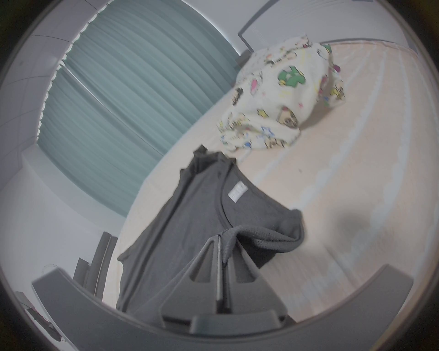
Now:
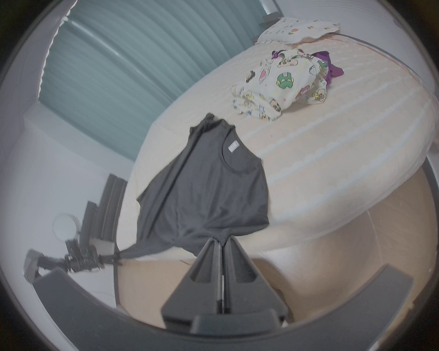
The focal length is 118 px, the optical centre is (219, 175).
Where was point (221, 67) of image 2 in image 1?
[206, 114]
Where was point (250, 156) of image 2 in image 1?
[272, 222]
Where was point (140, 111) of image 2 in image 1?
[132, 167]
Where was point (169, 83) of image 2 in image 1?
[159, 137]
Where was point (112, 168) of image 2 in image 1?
[106, 226]
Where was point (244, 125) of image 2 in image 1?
[246, 164]
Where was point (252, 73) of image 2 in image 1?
[239, 90]
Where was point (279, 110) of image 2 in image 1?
[296, 124]
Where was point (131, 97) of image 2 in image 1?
[123, 152]
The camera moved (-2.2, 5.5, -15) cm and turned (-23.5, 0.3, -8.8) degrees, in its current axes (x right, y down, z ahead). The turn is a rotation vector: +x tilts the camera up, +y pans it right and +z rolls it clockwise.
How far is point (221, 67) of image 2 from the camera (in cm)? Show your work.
Match in image 1: (206, 114)
Lens distortion: too large to triangulate
Depth by eye ≈ 86.4 cm
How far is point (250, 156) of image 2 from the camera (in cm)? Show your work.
Match in image 1: (272, 222)
Lens distortion: too large to triangulate
Depth by eye ≈ 28.8 cm
